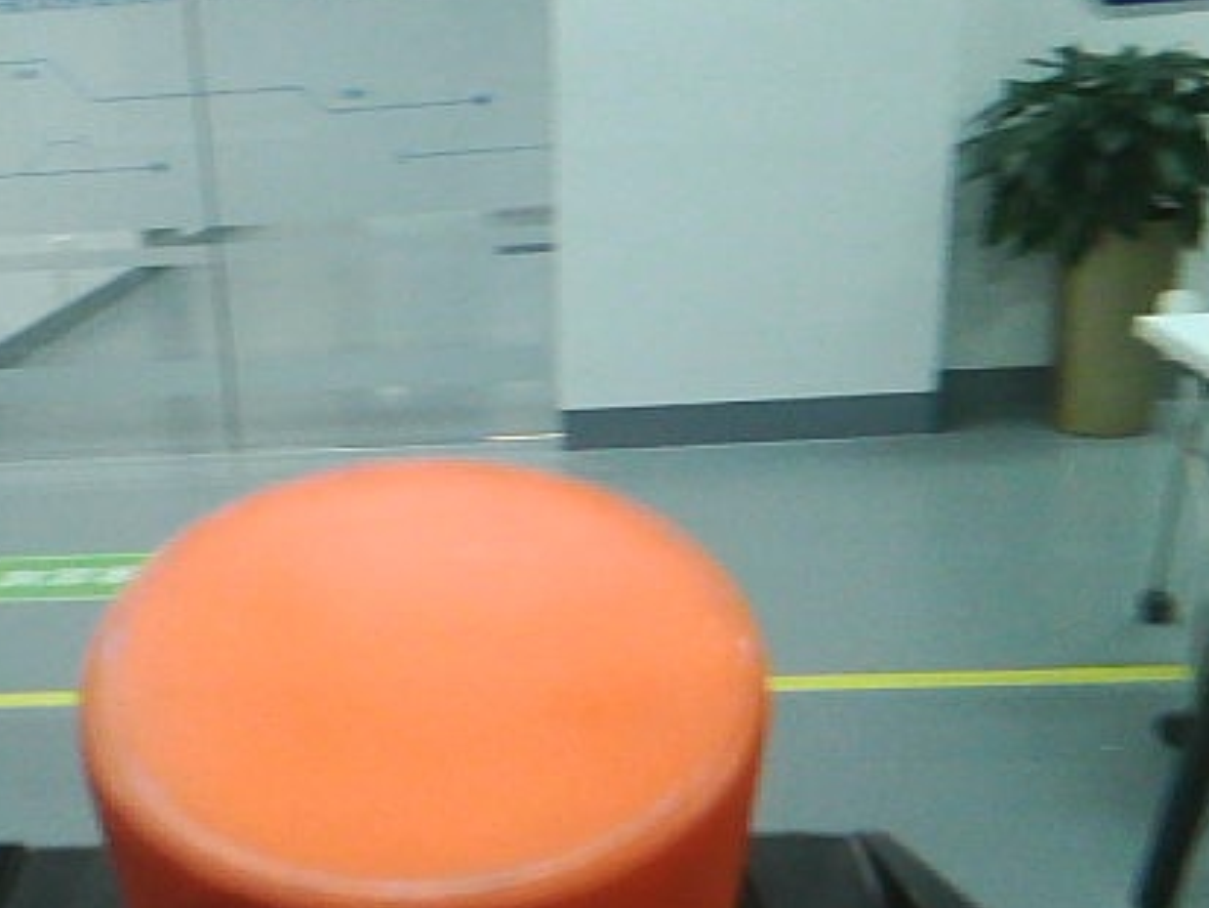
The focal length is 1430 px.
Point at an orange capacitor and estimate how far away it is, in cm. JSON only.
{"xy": [423, 824], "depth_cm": 7.9}
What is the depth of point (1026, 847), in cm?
184.0
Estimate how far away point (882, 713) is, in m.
2.243
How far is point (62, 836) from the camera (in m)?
2.206
